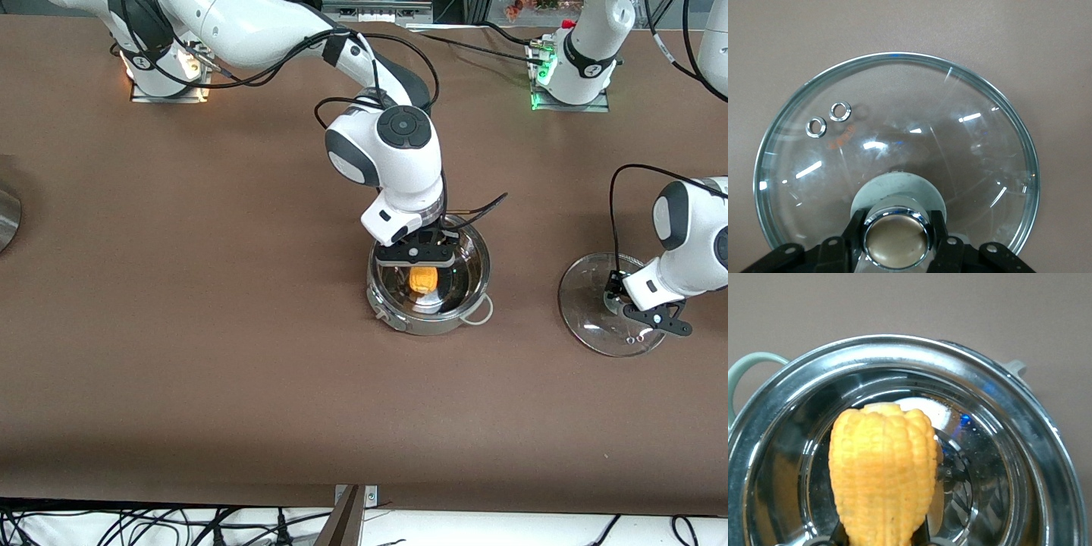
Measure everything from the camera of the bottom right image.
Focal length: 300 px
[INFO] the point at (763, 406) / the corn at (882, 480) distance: 114 millimeters
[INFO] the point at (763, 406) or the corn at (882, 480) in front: the corn at (882, 480)
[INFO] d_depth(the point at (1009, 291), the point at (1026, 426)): 136 millimeters
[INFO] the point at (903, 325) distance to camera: 323 millimeters
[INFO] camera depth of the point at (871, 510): 120 millimeters
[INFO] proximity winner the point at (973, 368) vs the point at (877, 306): the point at (973, 368)
